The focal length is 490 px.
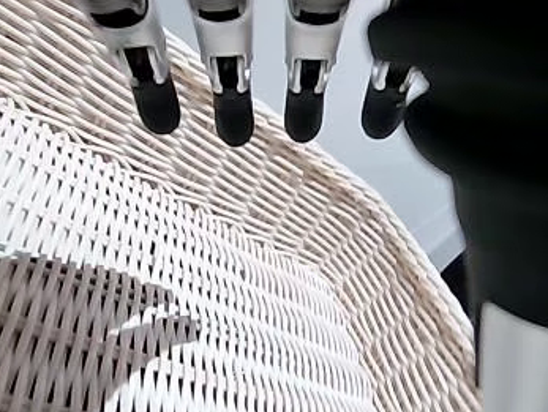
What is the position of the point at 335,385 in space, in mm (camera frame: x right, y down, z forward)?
(33, 97, 257)

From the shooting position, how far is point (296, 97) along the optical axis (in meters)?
0.162

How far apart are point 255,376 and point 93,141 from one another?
14.4cm

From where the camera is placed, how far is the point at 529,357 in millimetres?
68

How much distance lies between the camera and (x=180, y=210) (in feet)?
0.904

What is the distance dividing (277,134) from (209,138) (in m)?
0.039

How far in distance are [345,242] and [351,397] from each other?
109 mm

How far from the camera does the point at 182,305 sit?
0.220m

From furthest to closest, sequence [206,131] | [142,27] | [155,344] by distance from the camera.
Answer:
[206,131] > [155,344] > [142,27]

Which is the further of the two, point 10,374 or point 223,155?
point 223,155

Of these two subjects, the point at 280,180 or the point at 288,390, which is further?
the point at 280,180

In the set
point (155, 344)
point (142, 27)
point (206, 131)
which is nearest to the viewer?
point (142, 27)

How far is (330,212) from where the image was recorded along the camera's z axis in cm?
32.6

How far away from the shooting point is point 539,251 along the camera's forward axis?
6.2 centimetres

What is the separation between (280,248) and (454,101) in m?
0.260

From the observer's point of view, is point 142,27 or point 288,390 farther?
point 288,390

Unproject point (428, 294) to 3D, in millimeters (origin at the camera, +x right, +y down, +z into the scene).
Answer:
(93, 54, 299)

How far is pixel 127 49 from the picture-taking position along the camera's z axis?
0.128 meters

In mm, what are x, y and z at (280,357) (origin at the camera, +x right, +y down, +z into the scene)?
(3, 77, 242)

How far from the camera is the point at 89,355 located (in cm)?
16.8

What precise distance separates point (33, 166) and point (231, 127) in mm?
109

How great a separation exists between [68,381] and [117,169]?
5.17 inches

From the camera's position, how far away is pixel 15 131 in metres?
0.224
